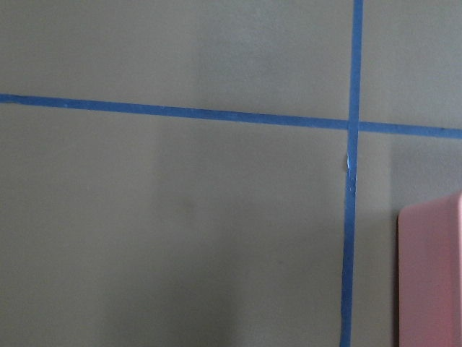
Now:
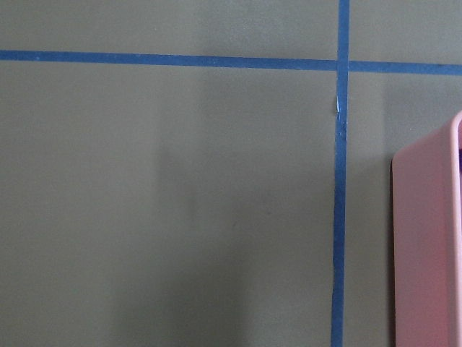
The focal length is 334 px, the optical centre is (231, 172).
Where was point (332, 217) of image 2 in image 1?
[341, 268]
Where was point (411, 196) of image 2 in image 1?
[416, 255]
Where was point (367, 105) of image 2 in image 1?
[375, 163]
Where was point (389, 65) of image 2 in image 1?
[396, 127]
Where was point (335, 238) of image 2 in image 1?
[343, 289]
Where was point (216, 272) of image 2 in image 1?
[230, 317]
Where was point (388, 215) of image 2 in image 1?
[394, 268]
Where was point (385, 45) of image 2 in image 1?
[392, 108]
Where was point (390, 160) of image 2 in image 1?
[396, 216]
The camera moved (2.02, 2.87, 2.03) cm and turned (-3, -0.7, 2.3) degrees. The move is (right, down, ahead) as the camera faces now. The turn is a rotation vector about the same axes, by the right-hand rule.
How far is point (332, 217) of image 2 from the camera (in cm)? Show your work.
In image 1: (341, 268)
Lens distortion: small
Corrected for the turn = (341, 268) rotated by (3, 0.7, -2.3) degrees = (347, 245)
Disparity in y = 245 − 217 = 28 px
Pixels from centre = 245 − 172 = 73 px
Depth = (focal length × move down − pixels from centre × move ahead) / disparity = (334 × 2.87 − 73 × 2.03) / 28 = (958.58 − 148.19) / 28 = 810.39 / 28 = 28.9 cm
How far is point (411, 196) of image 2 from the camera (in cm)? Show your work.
In image 1: (416, 255)
Lens distortion: small
Corrected for the turn = (416, 255) rotated by (3, 0.7, -2.3) degrees = (422, 230)
Disparity in y = 230 − 196 = 34 px
Pixels from centre = 230 − 172 = 58 px
Depth = (focal length × move down − pixels from centre × move ahead) / disparity = (334 × 2.87 − 58 × 2.03) / 34 = (958.58 − 117.74) / 34 = 840.84 / 34 = 24.7 cm
